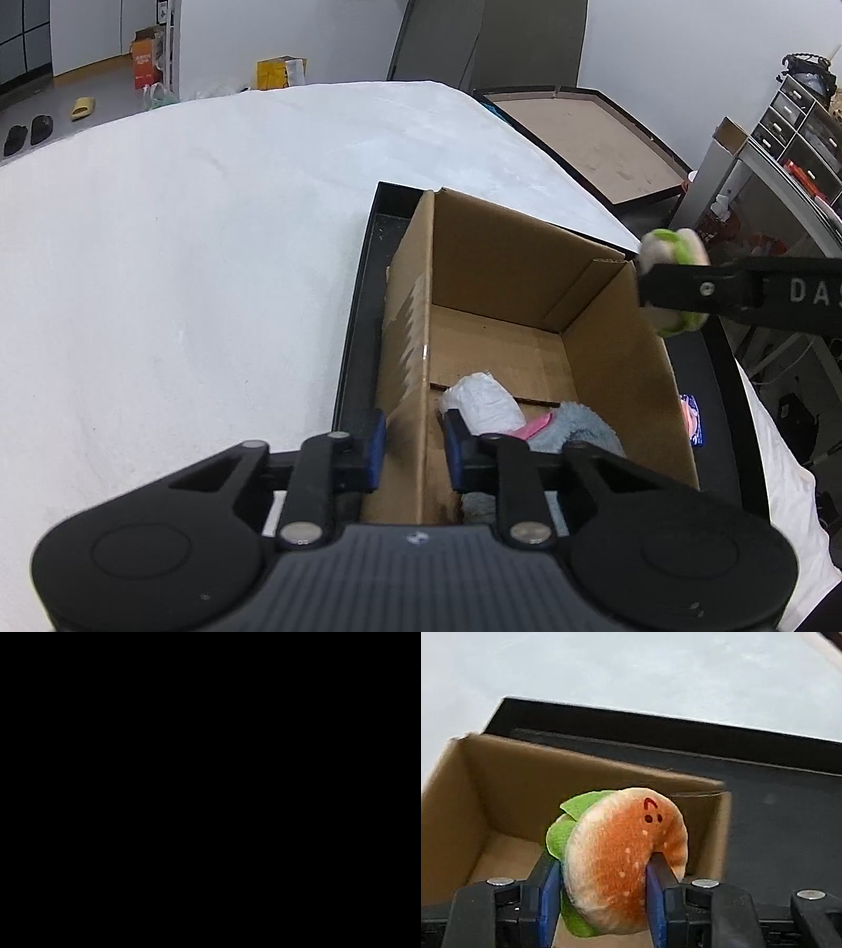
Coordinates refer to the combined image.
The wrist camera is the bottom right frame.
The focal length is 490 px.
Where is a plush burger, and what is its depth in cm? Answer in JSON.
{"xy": [625, 859], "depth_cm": 12.2}
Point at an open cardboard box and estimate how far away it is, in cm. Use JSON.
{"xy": [461, 809], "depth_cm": 27.9}
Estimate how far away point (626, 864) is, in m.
0.122
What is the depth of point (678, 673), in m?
0.449
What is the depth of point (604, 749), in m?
0.379
